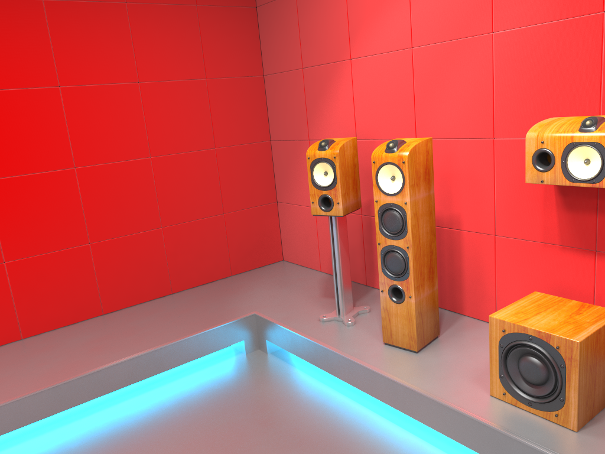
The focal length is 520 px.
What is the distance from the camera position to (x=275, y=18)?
12.5 ft

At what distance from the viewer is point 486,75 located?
8.42ft

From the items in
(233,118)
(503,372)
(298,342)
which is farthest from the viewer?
(233,118)

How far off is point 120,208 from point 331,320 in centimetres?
161

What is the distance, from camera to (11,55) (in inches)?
120

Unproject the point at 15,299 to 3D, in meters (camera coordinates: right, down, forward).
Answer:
(-1.76, 0.44, 3.21)

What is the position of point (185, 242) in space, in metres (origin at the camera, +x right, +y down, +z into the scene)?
(-0.86, 0.11, 3.85)

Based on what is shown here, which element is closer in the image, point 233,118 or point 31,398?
point 31,398

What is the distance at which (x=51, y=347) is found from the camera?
3.10 m

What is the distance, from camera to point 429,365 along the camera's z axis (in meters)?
2.48

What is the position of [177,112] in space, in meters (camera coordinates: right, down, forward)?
(-0.88, -0.81, 3.68)

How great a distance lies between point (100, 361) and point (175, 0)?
94.5 inches

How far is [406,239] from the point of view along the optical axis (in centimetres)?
249

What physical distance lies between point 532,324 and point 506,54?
4.17 ft

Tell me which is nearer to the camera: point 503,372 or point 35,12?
point 503,372

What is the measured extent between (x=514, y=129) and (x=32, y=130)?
272cm

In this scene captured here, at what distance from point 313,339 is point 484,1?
6.26 ft

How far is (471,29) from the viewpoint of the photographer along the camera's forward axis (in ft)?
8.47

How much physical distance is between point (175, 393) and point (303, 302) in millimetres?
971

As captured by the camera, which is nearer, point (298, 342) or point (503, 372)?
point (503, 372)

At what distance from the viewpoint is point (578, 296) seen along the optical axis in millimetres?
2435

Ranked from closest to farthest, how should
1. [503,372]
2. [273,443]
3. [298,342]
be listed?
[503,372] → [273,443] → [298,342]

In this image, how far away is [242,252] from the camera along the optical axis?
13.6 ft
